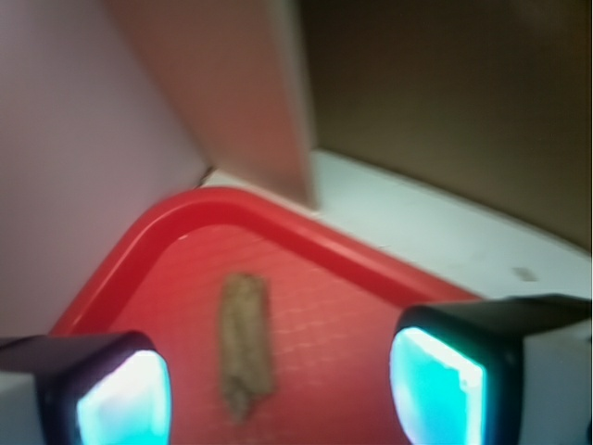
- what is distance between the spot at (18, 257) and the spot at (454, 260)
Report lengths in mm.
- Approximately 213 mm
- How far away from the viewer does the spot at (89, 235) sit? Report lengths in mm.
- Approximately 155 mm
- Find which of the spot at (125, 302) and the spot at (477, 127) lies farther from the camera.
- The spot at (125, 302)
- Estimate how far from the lens the spot at (165, 305) is. Report lengths in mm.
- Approximately 165 mm
- camera to the spot at (18, 257) distance pls
Report lengths in mm.
- Approximately 131 mm
